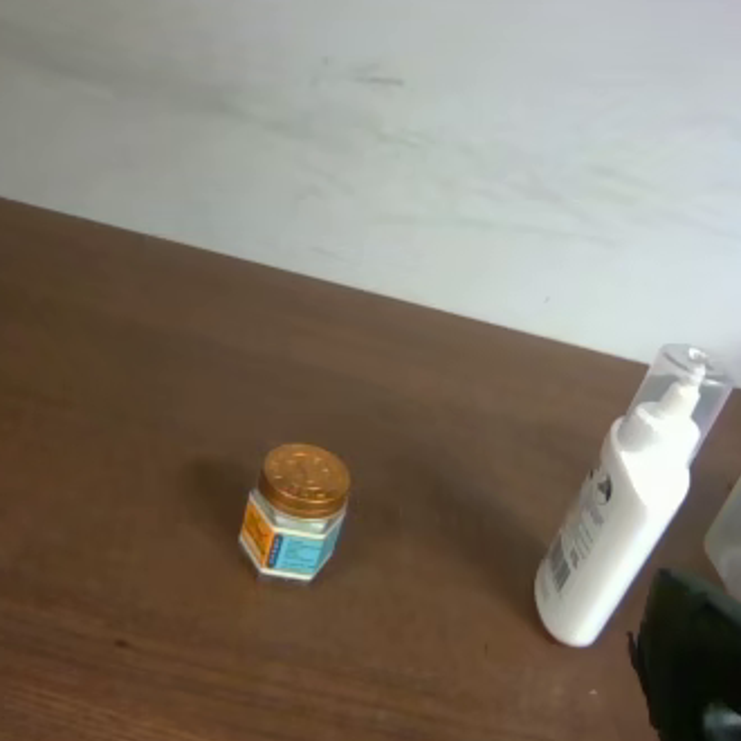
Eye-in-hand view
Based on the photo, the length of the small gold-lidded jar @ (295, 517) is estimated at 6 cm.
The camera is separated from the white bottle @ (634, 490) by 29 cm.
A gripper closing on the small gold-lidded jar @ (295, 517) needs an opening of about 4 cm.
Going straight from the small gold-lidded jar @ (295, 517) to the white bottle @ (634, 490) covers 14 cm.
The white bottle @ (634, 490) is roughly 4 cm across.
